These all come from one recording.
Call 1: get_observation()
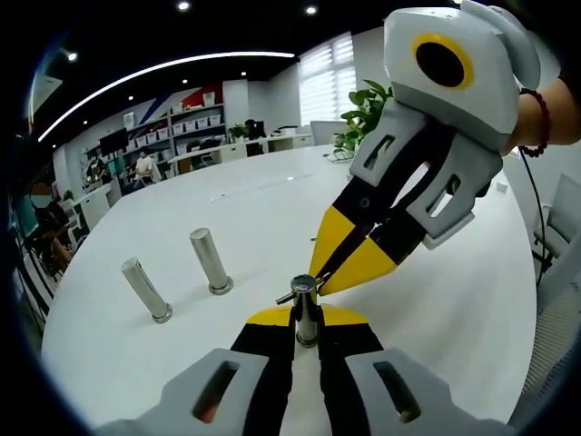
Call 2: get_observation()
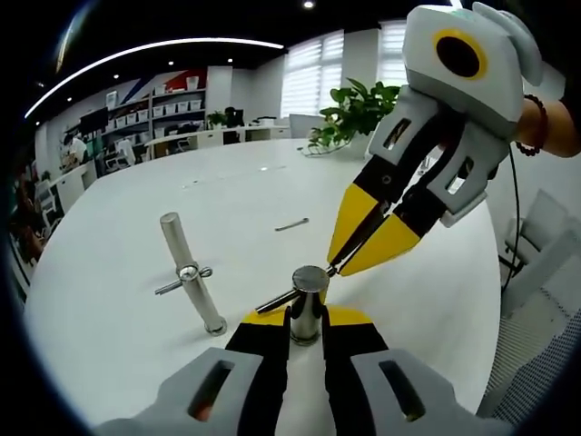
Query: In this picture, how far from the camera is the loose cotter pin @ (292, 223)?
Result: 267 millimetres or so.
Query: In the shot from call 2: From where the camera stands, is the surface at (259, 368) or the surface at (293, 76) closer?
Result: The surface at (259, 368) sits closer.
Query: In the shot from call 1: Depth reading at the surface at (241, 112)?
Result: Looks like 4612 millimetres.
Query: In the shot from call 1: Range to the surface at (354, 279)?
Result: Its depth is about 94 millimetres.
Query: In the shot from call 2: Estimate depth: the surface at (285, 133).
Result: I'd estimate 3144 millimetres.
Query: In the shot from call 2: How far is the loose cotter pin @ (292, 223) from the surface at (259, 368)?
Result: About 222 millimetres, straight-line.
